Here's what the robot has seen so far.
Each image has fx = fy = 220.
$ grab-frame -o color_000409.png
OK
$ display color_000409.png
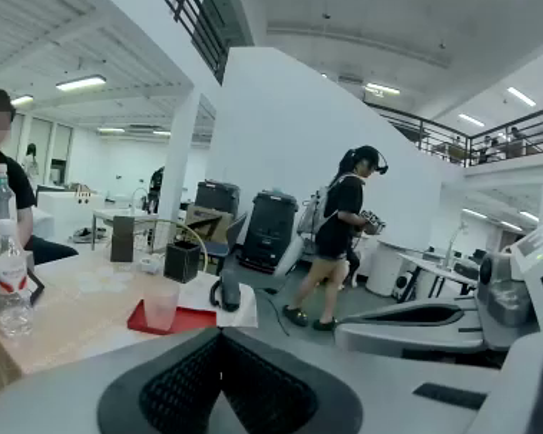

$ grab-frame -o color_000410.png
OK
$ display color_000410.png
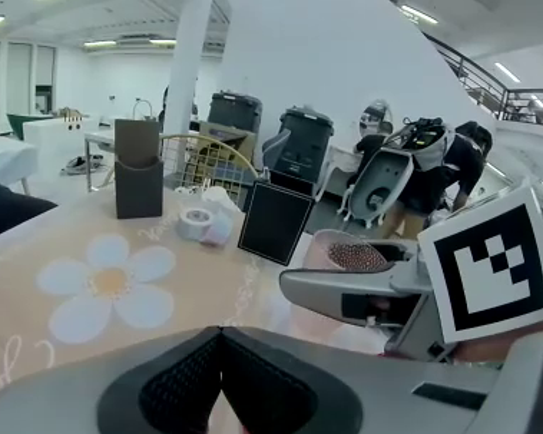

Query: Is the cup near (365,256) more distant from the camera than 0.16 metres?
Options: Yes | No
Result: Yes
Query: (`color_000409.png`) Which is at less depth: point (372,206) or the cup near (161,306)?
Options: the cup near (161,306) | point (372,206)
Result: the cup near (161,306)
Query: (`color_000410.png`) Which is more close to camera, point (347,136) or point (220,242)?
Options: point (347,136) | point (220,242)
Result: point (220,242)
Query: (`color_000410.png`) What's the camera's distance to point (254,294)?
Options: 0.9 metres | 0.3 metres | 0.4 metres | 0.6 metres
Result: 0.3 metres
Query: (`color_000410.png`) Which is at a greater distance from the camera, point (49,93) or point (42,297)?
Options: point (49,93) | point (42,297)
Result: point (49,93)
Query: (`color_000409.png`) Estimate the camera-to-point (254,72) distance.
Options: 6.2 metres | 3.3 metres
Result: 3.3 metres
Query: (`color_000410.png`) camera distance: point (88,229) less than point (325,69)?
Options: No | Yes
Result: Yes
